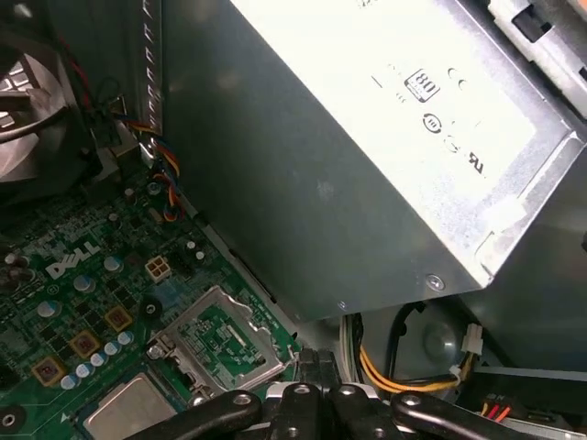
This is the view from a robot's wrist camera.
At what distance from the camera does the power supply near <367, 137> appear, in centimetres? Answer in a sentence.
In camera coordinates, the power supply near <367, 137> has a depth of 9.6 cm.
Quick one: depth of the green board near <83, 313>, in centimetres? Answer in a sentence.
Measured from the camera, the green board near <83, 313> is 18.4 cm away.
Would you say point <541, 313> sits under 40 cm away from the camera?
yep
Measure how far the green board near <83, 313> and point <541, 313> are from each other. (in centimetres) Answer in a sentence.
The straight-line distance between the green board near <83, 313> and point <541, 313> is 25.3 cm.
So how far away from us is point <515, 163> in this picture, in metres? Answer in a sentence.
The camera sees point <515, 163> at a depth of 0.111 m.
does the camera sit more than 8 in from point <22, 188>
nope
